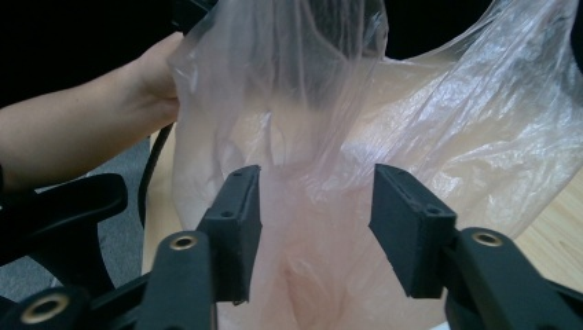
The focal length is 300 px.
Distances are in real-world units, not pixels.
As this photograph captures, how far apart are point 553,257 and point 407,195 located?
310 mm

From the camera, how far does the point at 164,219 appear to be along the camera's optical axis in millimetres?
375

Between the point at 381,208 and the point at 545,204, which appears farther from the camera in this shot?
the point at 545,204

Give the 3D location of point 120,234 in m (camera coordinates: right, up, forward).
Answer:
(-0.677, -0.276, 1.179)

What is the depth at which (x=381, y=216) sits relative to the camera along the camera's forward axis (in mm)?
102

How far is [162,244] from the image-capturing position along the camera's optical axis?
6.8 centimetres

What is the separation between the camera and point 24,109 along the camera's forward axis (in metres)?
0.315

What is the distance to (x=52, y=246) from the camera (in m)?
0.384

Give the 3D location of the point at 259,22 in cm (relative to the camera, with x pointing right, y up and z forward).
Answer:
(-2.5, 11.4, 23.9)

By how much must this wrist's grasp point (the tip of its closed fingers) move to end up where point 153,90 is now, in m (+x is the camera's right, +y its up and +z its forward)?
(-0.143, 0.079, 0.177)

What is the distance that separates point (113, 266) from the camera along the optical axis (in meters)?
1.078

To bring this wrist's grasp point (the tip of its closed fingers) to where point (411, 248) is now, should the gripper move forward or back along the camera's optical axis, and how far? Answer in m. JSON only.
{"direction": "back", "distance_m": 0.034}

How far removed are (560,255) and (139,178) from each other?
1.513 metres

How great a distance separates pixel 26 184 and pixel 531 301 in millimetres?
454

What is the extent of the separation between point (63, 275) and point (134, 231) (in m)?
0.817

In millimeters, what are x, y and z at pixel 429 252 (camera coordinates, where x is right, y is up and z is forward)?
(35, -22, 75)

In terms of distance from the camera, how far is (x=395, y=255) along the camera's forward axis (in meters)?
0.088

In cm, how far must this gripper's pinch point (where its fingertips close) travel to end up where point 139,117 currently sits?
26.1

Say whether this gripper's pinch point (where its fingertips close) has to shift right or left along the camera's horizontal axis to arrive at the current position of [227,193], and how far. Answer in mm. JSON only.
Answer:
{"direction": "left", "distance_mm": 28}

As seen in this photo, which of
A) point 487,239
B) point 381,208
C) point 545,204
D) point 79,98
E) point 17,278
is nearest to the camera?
point 487,239

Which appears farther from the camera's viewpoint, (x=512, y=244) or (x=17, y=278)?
(x=17, y=278)

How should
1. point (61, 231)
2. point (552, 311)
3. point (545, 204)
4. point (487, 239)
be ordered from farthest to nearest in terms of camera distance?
point (61, 231) → point (545, 204) → point (487, 239) → point (552, 311)

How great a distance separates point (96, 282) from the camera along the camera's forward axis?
17.84 inches

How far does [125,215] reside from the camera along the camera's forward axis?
4.119 feet

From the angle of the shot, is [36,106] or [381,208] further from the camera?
[36,106]

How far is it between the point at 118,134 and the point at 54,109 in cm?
6.8

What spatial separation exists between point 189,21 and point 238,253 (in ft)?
0.559
